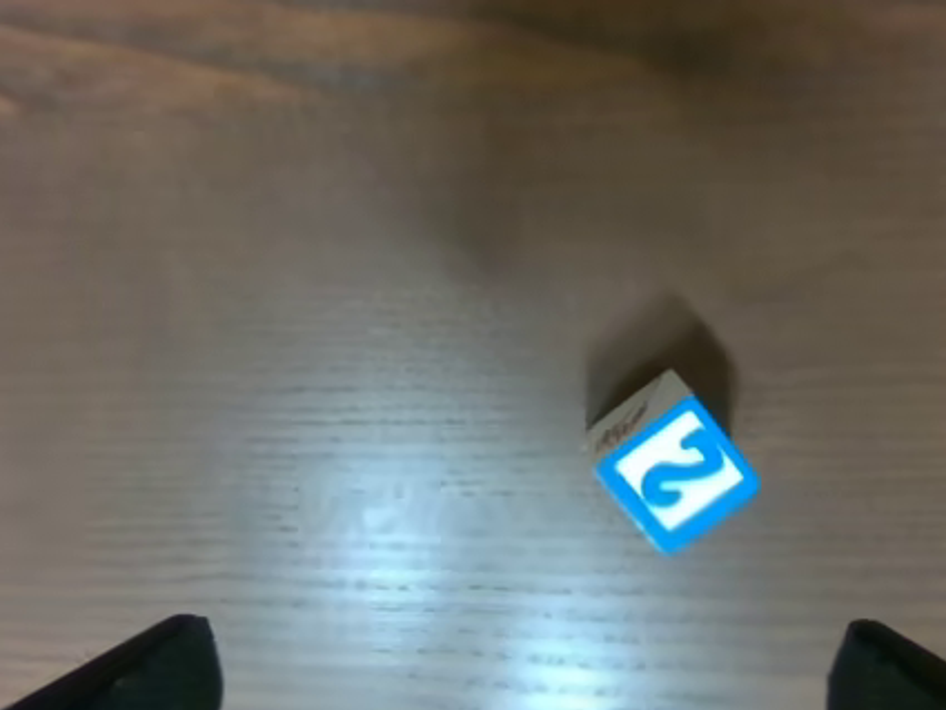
### To grasp the block located at [677, 477], what opening width is needed, in cm? Reply in plain English.
I'd put it at 3.0 centimeters.

### Let me know the depth of the block located at [677, 477]. Report lengths in cm. Reply in plain English.
Somewhere near 17.1 centimeters.

